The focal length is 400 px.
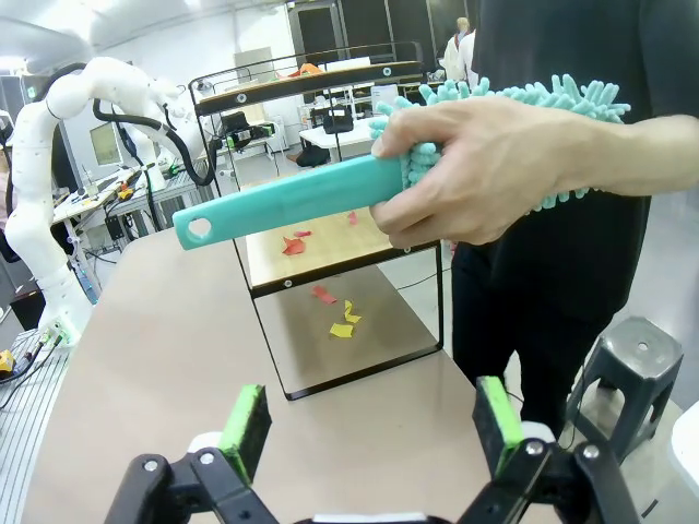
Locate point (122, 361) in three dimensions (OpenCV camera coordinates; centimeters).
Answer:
(-36.8, 15.3, 60.6)

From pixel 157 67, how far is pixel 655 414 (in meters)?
5.18

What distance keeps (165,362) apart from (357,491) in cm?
38.7

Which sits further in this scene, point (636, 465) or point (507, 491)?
point (636, 465)

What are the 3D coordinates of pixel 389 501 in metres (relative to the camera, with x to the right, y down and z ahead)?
(0.046, 0.202, 0.311)

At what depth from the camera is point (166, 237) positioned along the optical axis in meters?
1.13

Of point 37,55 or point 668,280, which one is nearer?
point 668,280

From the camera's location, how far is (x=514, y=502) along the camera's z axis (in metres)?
0.07

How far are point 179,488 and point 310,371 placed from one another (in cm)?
41.1

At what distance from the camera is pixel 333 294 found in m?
0.64

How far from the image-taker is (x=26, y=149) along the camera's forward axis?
27.70 inches

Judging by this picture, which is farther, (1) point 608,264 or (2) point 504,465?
(1) point 608,264

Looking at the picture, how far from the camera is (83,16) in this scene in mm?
3065

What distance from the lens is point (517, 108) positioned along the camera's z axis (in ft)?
0.66

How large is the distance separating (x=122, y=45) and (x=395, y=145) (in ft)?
16.36

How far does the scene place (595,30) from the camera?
0.30m

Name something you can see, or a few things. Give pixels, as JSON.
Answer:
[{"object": "flat teal plastic handle", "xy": [285, 201]}]

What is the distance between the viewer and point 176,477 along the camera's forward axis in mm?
88
